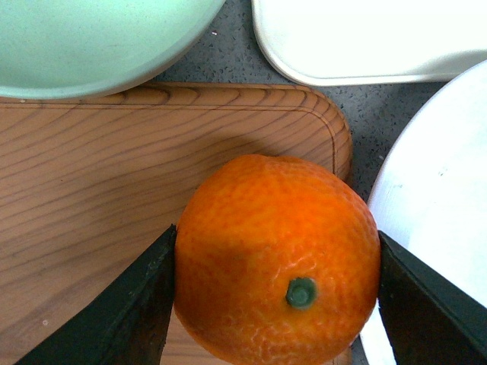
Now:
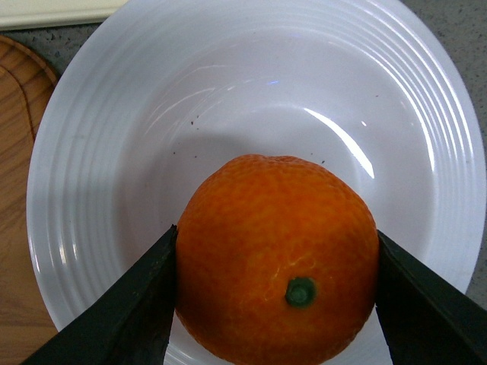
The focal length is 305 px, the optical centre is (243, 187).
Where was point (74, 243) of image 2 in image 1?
hidden
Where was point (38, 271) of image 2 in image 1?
hidden
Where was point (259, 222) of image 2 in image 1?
moved
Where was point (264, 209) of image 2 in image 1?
moved
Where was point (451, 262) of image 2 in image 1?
out of view
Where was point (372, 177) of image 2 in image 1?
out of view
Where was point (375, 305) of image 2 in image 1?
on the gripper
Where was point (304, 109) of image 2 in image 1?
out of view
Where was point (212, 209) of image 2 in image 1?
moved
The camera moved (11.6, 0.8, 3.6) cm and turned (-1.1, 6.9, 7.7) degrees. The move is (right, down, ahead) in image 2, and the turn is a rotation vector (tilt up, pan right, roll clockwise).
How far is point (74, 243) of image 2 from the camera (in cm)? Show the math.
In image 1: hidden, so can't triangulate
Depth by eye ~ 11.3 cm
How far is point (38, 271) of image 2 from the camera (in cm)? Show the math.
In image 1: hidden, so can't triangulate
Depth by eye ~ 10.9 cm
